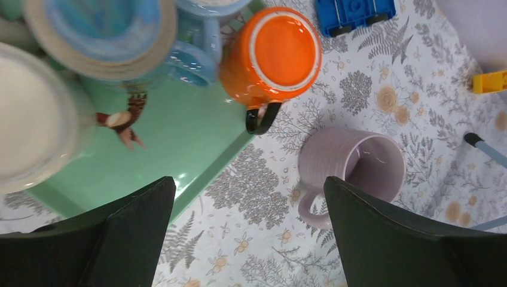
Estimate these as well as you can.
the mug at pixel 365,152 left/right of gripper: right
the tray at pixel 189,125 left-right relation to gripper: left
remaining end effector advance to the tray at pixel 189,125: 12 centimetres
